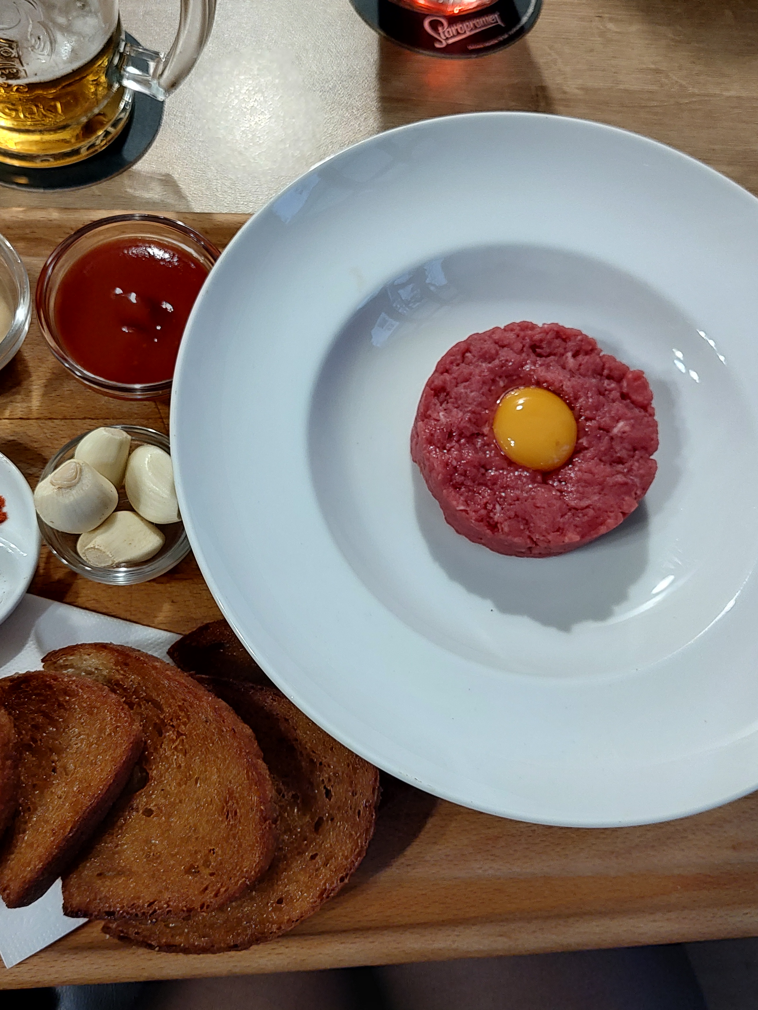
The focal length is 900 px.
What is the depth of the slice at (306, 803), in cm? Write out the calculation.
Endpoints: (276, 689), (181, 953)
True size ≈ 9.7 cm
Size in pixels = √((276 − 181)² + (953 − 689)²) = 281 px
Depth = focal length × true size ÷ size in pixels = 900 × 9.7 ÷ 281 = 31.1 cm
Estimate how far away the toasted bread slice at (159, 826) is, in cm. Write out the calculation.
Endpoints: (130, 647), (130, 919)
True size ≈ 9.4 cm
Size in pixels = 919 − 647 = 272 px
Depth = focal length × true size ÷ size in pixels = 900 × 9.4 ÷ 272 = 31.1 cm
